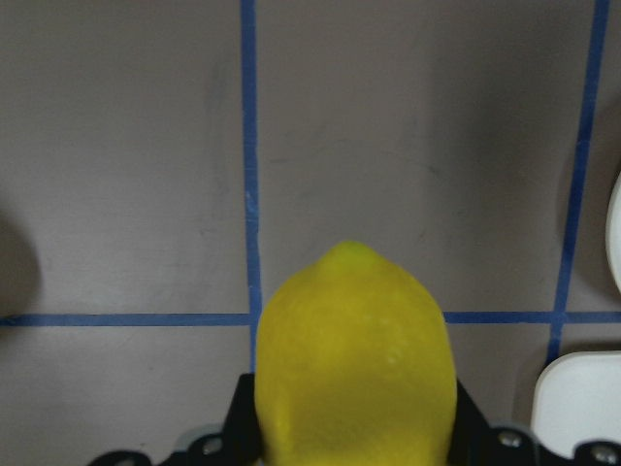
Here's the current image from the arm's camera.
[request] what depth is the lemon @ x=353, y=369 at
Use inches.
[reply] 4.9 in, roughly.
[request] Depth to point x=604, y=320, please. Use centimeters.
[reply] Looks like 35.9 cm.
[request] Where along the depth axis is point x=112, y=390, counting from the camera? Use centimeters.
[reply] It's about 35.4 cm away.
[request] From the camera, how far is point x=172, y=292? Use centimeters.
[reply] Looks like 33.7 cm.
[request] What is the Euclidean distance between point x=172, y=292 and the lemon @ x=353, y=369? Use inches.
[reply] Best guess: 9.5 in.
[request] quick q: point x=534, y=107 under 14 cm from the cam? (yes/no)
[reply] no
